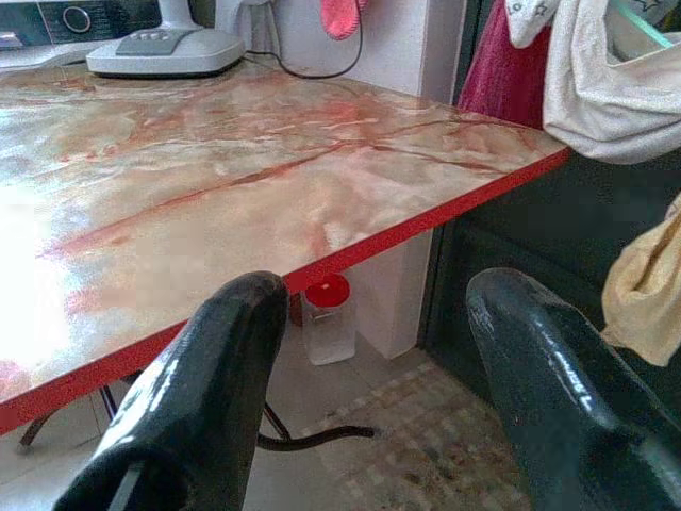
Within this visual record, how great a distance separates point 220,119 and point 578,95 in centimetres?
38.2

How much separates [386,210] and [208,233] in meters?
0.13

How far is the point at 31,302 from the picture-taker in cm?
24.1

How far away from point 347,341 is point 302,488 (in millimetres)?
337

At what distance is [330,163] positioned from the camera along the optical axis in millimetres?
394

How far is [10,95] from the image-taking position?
0.60 meters

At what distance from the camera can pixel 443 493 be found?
2.543 feet

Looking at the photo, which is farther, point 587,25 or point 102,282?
point 587,25

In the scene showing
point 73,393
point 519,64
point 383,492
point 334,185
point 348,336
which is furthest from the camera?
point 348,336

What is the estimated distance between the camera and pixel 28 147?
17.11 inches

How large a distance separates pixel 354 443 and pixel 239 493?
33.29 inches

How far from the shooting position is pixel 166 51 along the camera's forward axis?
65.9 centimetres

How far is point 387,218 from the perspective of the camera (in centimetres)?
31.4

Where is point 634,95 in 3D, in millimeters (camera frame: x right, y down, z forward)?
(247, -131, 352)

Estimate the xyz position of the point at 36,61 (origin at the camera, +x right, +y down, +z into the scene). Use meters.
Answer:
(-0.608, -0.383, 0.847)

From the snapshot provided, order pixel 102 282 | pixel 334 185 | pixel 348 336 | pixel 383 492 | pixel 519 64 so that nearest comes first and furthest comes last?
pixel 102 282, pixel 334 185, pixel 519 64, pixel 383 492, pixel 348 336

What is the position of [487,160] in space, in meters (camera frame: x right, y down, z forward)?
(0.139, -0.086, 0.398)

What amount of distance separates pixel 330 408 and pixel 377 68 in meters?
0.67

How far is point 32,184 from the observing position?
36.4 cm

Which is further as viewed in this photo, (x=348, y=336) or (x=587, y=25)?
(x=348, y=336)

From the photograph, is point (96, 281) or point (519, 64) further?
point (519, 64)

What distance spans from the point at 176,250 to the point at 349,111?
323 millimetres

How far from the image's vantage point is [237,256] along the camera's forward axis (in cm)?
27.7
